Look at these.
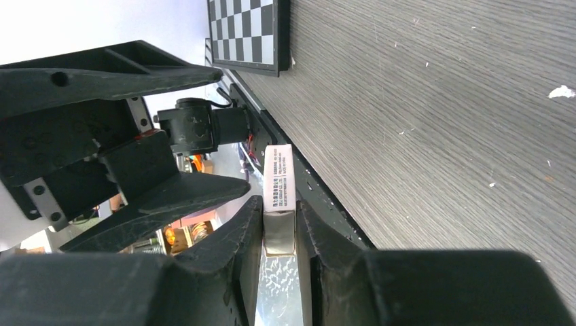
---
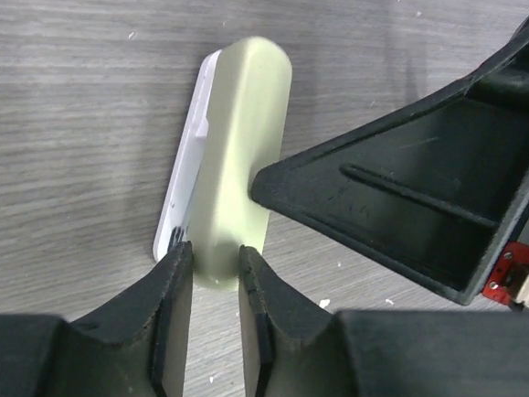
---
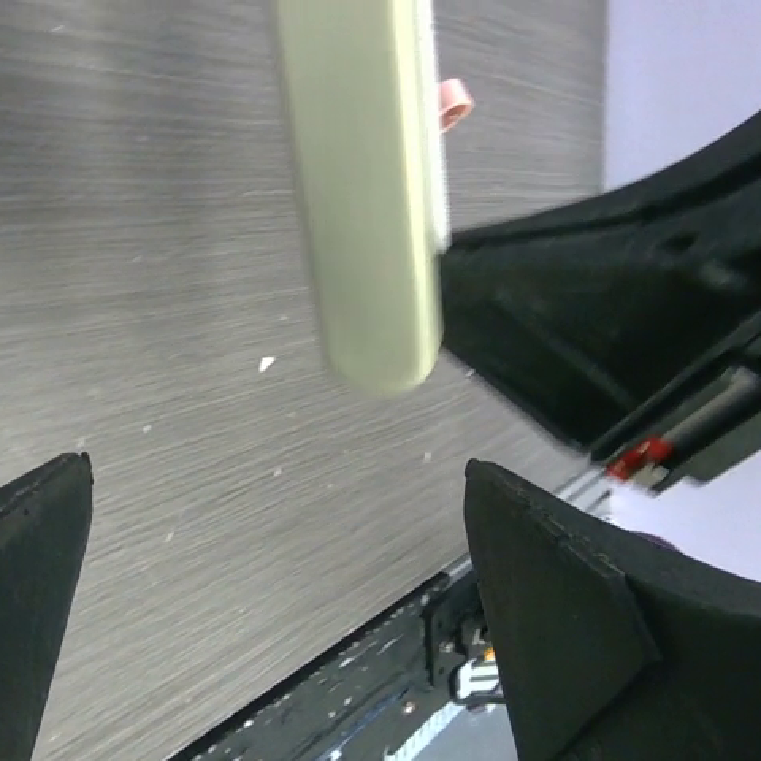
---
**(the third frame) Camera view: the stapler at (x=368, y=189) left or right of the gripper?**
Right.

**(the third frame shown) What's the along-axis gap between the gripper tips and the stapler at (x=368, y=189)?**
1.7 in.

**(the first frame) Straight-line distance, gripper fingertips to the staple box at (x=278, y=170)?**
0.6 in.

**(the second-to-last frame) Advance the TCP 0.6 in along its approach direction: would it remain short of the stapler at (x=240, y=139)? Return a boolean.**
True

